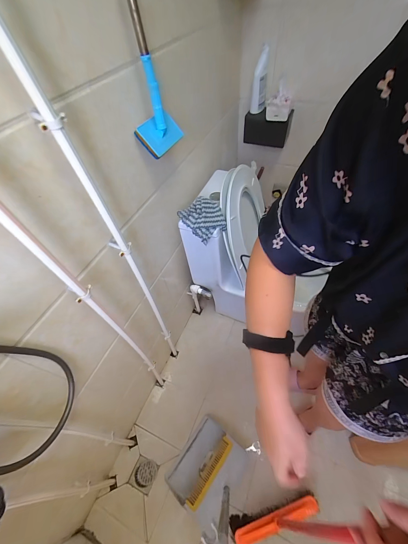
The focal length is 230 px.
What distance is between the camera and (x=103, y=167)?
1.718 ft

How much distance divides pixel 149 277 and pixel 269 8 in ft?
3.155

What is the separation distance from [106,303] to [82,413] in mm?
375

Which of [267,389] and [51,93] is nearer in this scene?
[267,389]

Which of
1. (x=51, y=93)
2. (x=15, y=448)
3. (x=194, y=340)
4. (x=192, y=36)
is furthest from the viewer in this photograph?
(x=194, y=340)

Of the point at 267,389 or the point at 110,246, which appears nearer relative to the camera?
the point at 267,389

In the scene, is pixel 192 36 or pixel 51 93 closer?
pixel 51 93

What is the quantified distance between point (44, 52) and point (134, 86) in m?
0.180

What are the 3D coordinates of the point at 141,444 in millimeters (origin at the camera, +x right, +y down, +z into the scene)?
(-283, 788, 1057)

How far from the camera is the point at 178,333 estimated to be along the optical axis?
136.5cm

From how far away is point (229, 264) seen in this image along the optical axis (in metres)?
0.990

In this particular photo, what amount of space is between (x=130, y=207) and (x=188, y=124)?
1.889 feet

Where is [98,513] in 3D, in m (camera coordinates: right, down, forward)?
(-0.420, 0.964, 0.923)

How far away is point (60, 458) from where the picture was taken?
0.702 m

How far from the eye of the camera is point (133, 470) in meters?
1.006

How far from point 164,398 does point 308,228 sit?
3.814ft

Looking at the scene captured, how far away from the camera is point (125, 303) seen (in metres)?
0.773

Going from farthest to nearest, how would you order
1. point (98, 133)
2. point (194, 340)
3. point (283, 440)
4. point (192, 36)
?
point (194, 340)
point (192, 36)
point (98, 133)
point (283, 440)

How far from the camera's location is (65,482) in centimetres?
71.3

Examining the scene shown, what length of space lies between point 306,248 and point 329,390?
1.683 feet

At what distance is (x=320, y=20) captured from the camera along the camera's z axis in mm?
790

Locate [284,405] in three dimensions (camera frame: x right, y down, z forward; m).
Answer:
(0.107, 0.177, 0.307)

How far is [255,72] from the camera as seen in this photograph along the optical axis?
91.0cm
